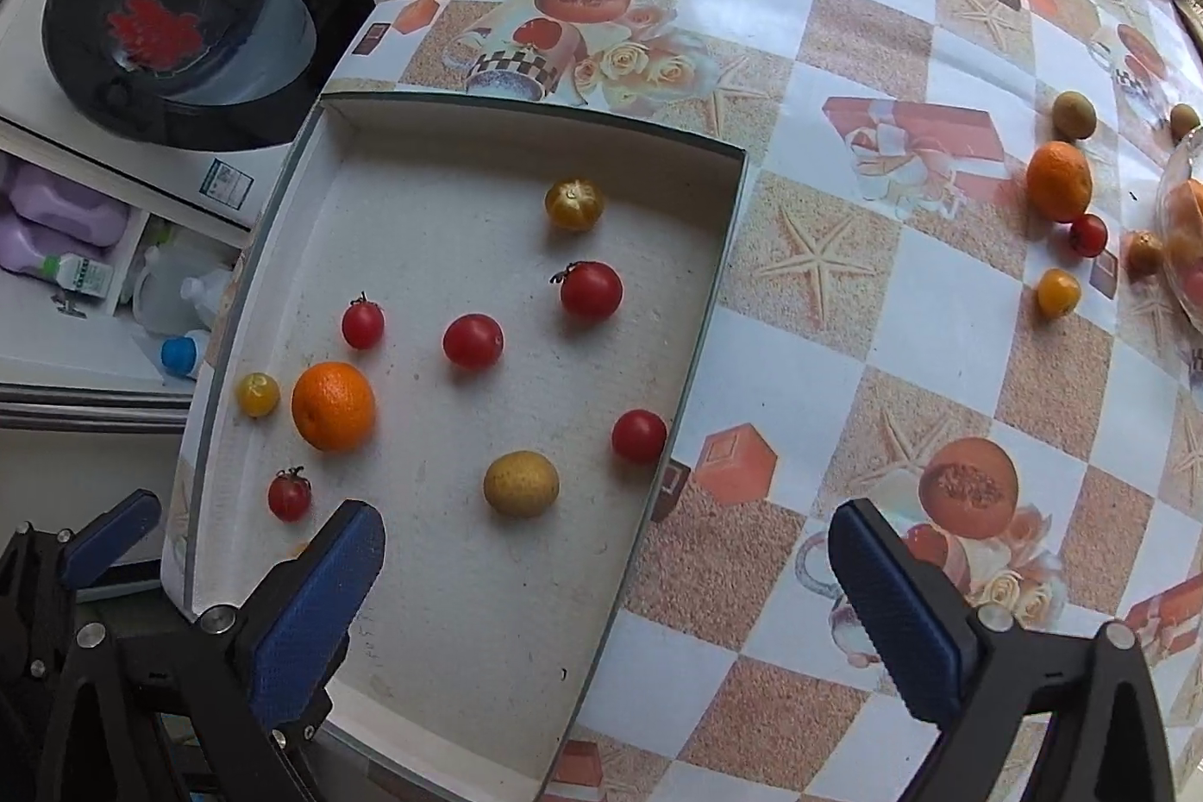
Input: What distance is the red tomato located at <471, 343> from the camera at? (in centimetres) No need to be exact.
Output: 20
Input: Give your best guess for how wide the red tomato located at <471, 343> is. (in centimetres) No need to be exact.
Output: 2
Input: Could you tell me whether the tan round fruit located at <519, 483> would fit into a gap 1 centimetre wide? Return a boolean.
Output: False
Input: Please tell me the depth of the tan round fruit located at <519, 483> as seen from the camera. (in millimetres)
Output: 179
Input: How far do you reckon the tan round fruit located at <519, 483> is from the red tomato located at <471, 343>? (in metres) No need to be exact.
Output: 0.06
